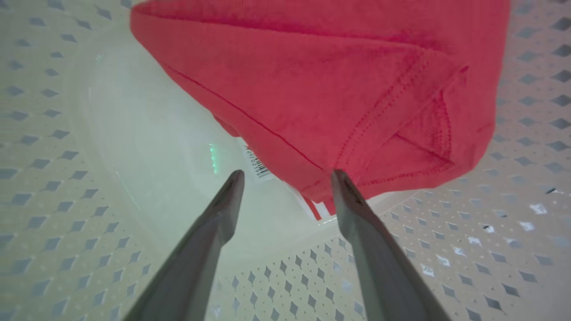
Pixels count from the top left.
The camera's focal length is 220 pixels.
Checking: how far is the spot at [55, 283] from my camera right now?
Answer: 0.108 m.
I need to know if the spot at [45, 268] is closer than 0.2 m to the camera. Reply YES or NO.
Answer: YES
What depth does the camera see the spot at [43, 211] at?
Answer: I'd estimate 0.112 m.
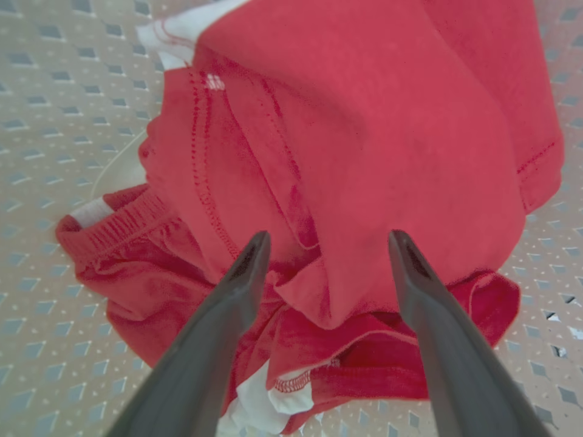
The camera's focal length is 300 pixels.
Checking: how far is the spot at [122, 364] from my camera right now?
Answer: 0.172 m.
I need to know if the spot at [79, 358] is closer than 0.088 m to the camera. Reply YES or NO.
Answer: NO
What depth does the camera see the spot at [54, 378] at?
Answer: I'd estimate 0.141 m.
